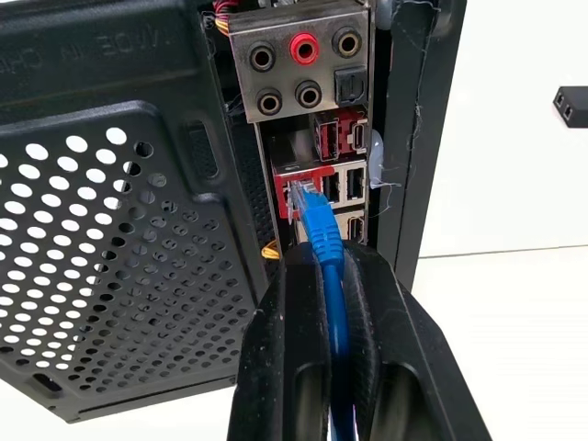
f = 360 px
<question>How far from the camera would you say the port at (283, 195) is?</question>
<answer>Approximately 11.8cm</answer>
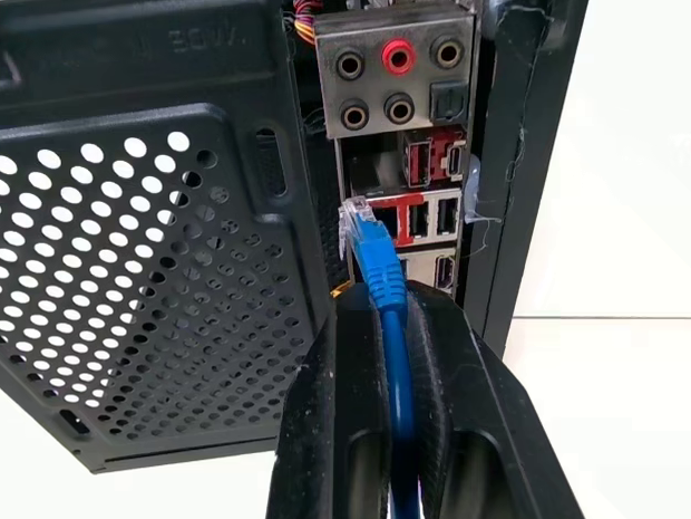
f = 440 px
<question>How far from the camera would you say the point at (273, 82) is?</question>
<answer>Approximately 9.5cm</answer>
